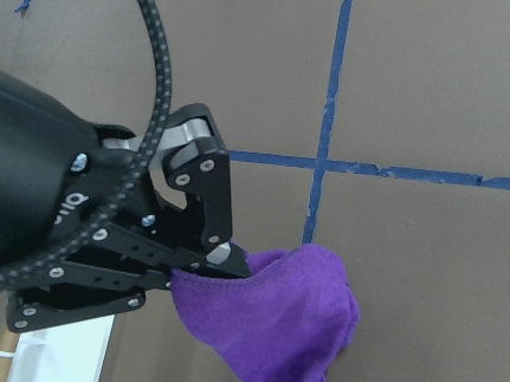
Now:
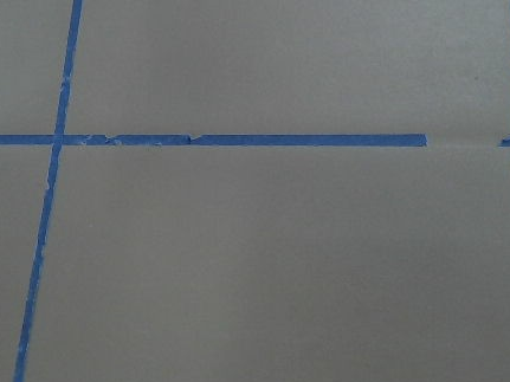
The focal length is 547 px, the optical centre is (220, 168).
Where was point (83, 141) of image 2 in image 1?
[349, 169]
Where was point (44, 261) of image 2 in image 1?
hidden
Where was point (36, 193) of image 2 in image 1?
[295, 218]
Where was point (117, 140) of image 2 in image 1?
[390, 172]
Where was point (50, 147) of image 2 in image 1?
[311, 171]
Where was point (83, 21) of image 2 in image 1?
[350, 41]
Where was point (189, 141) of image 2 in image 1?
[479, 182]
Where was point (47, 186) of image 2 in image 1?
[308, 212]
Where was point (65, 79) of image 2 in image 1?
[329, 101]
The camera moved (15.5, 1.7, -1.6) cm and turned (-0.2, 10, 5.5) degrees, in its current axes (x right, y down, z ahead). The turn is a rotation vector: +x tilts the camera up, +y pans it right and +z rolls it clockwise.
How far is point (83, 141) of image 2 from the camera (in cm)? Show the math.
Match in image 1: (349, 169)
Lens distortion: small
Corrected for the turn = (349, 169) rotated by (0.2, -10, -5.5) degrees = (251, 160)
Disparity in x = 251 - 83 = 168 px
Pixels from centre = 251 - 220 = 31 px
Depth = (focal length * move right - pixels from centre * move ahead) / disparity = (547 * 15.5 - 31 * (-1.6)) / 168 = (8478.5 - (-49.6)) / 168 = 8528.1 / 168 = 50.8 cm
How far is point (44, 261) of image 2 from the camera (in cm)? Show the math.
Match in image 1: hidden, so can't triangulate
Depth: about 48.3 cm
